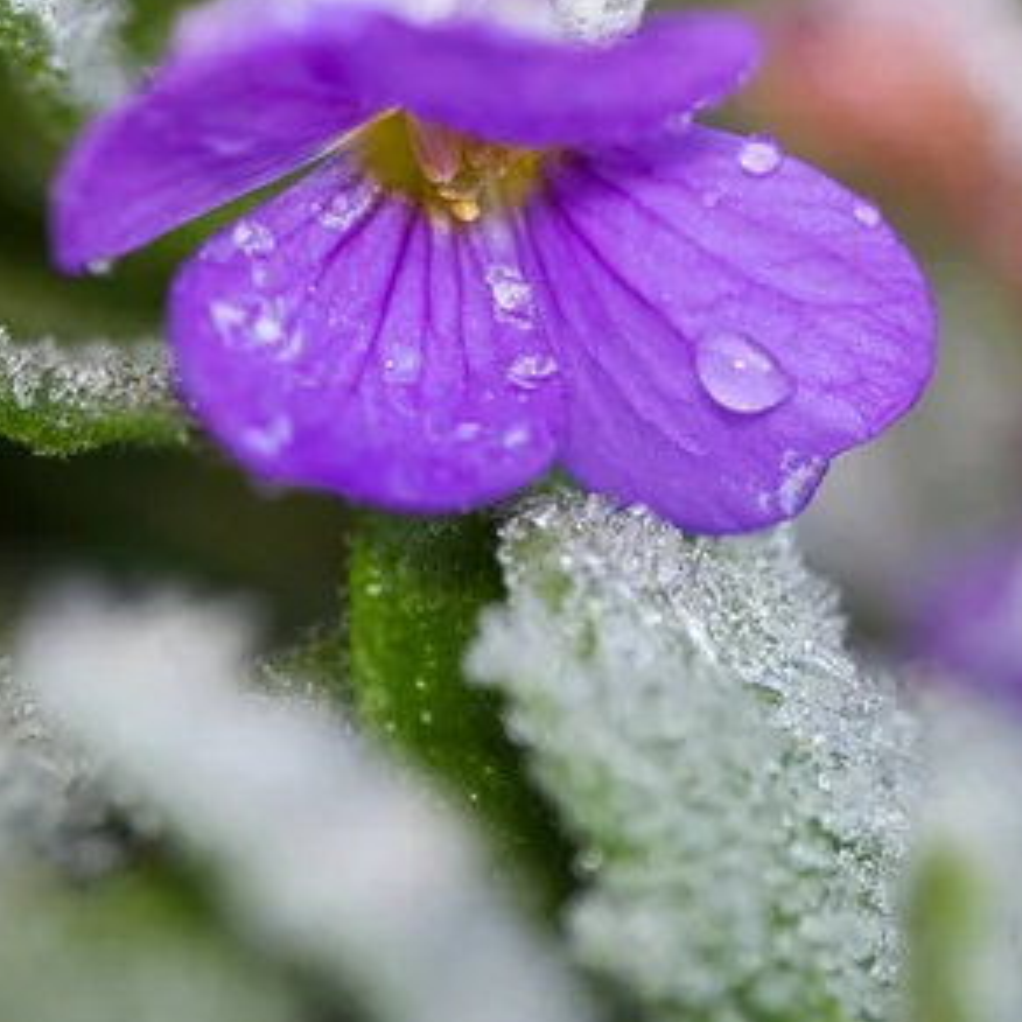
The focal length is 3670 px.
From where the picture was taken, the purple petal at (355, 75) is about 3 in away.
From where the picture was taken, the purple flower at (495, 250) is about 3 in away.
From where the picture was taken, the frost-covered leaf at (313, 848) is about 2 in away.
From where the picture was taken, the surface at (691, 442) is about 3 in away.
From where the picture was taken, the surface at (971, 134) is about 4 in away.
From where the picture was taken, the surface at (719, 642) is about 3 in away.
